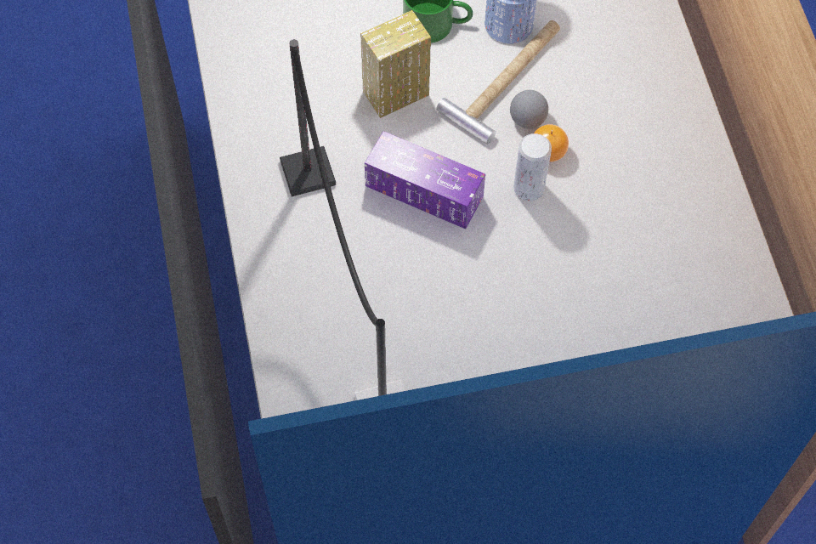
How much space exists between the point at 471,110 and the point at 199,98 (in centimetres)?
126.9

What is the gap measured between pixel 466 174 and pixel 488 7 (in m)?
0.348

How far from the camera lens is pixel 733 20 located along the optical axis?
2.569 meters

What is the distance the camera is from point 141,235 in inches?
134.56

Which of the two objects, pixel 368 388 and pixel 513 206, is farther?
pixel 513 206

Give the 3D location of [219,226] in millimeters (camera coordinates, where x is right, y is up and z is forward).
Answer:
(-445, 108, 3430)

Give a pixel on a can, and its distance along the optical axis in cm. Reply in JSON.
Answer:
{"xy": [532, 167], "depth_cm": 235.2}

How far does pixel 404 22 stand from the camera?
2411mm

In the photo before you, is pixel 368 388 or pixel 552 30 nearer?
pixel 368 388

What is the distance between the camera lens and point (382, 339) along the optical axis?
2044 mm

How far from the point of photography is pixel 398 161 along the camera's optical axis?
2.399 meters

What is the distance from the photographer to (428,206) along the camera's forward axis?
2420 mm

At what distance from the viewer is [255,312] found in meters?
2.354

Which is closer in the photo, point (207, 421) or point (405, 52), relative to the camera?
point (207, 421)

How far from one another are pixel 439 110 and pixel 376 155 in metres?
0.178

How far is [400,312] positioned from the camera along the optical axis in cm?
235.5

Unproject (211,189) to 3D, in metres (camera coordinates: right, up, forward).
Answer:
(-0.472, 0.199, 3.477)

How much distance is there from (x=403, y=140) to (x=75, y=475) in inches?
47.83
